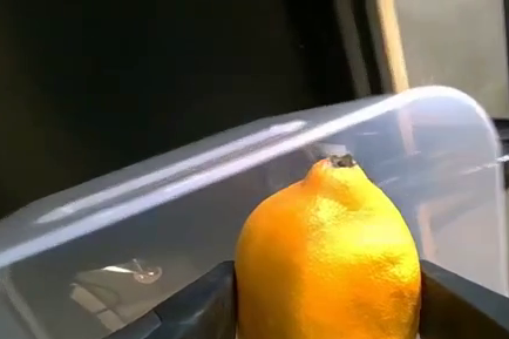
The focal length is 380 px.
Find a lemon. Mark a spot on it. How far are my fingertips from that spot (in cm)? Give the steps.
Where the fingertips would meet: at (332, 277), depth ≈ 10.9 cm
Lemon: at (328, 292), depth ≈ 8.5 cm
Forward = object depth - fingertip depth = 8.5 - 10.9 = -2.4 cm
Right of the fingertips ≈ -0.3 cm
Down from the fingertips ≈ -0.1 cm
Distance = √(forward² + right² + down²) = √((-2.4)² + (-0.3)² + (-0.1)²) = 2.4 cm
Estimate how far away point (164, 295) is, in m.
0.145
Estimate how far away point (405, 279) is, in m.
0.089
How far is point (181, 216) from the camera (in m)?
0.141
